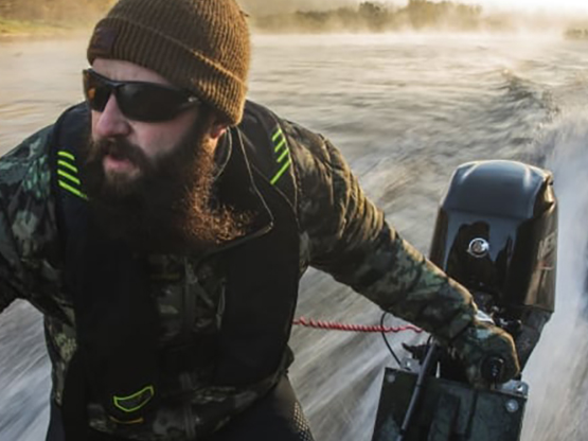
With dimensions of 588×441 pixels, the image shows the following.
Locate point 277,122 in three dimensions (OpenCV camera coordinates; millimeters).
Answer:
(-40, -233, 2068)

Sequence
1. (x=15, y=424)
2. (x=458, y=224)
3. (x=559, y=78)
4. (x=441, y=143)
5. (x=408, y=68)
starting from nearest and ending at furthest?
(x=458, y=224) → (x=15, y=424) → (x=441, y=143) → (x=559, y=78) → (x=408, y=68)

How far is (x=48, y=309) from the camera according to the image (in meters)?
1.80

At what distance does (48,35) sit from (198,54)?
37.4m

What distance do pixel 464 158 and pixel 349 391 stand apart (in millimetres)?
6385

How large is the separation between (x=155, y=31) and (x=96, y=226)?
39 cm

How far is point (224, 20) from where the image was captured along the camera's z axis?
1.82 metres

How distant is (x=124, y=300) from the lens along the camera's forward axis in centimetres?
170

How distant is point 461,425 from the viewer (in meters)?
2.53

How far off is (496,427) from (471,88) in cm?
1650

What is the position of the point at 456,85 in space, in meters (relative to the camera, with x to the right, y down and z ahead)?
(3.62, -3.02, 19.43)

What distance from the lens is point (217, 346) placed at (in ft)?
6.18

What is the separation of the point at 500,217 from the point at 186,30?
1.87m

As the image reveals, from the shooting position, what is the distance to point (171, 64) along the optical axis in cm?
169

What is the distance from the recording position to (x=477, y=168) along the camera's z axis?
137 inches

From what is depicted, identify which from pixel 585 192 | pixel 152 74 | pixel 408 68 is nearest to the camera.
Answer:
pixel 152 74

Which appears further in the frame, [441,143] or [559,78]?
[559,78]

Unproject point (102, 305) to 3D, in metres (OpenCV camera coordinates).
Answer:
(-0.37, 0.17, 1.70)

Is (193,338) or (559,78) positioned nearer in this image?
(193,338)

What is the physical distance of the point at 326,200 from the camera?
6.80ft

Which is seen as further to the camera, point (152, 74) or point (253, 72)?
point (253, 72)

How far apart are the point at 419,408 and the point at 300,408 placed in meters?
0.58

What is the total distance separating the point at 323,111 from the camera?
52.3 feet
